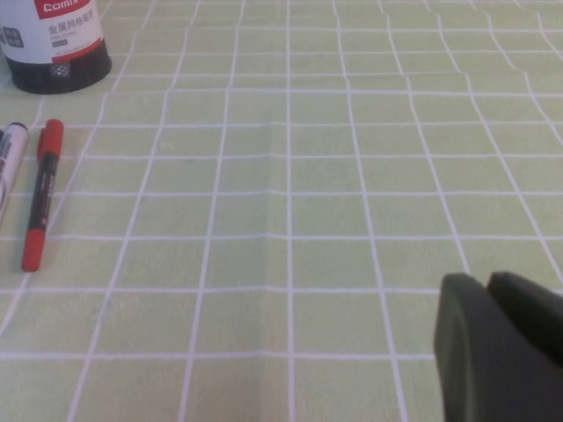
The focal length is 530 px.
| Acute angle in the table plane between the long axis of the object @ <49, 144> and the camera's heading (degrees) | 10 |
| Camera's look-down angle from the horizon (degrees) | 42 |
